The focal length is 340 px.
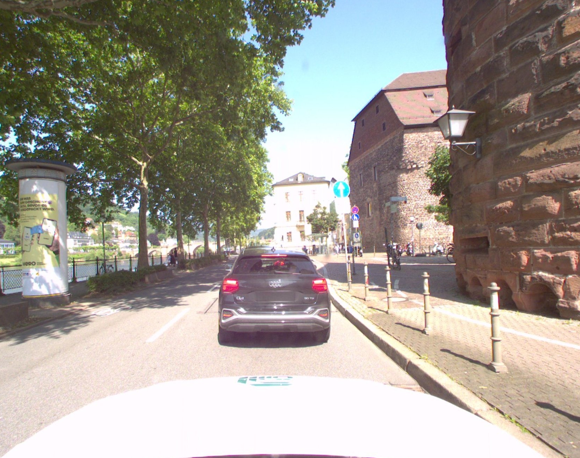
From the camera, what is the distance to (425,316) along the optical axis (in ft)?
20.3

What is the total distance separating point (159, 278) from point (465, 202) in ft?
50.5

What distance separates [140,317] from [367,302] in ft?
17.3

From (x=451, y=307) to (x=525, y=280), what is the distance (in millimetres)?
1292

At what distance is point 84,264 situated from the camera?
17.8m

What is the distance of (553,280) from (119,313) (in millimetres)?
9112

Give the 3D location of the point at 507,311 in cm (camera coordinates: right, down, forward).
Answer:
(371, 143, 617)

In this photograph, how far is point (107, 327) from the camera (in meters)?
6.73

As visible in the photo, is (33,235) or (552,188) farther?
(33,235)

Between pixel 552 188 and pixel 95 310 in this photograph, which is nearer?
pixel 552 188

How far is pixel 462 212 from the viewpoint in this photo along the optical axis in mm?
7731

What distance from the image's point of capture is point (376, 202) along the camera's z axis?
1870 inches

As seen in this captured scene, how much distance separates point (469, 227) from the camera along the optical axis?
24.5ft

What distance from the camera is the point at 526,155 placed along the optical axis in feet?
19.9

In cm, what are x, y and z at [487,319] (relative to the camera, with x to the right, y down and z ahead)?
(311, 145, 568)

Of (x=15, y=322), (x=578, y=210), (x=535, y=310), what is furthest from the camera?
(x=15, y=322)

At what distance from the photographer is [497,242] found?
6.56m

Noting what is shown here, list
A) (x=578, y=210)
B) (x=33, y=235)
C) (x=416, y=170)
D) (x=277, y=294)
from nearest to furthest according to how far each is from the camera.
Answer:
(x=277, y=294) → (x=578, y=210) → (x=33, y=235) → (x=416, y=170)

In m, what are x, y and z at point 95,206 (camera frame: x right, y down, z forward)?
(-13.22, -1.47, 21.89)

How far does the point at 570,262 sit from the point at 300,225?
63743 millimetres

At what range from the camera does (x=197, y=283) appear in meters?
14.8

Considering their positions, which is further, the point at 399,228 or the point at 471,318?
the point at 399,228

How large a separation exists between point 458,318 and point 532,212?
2059mm
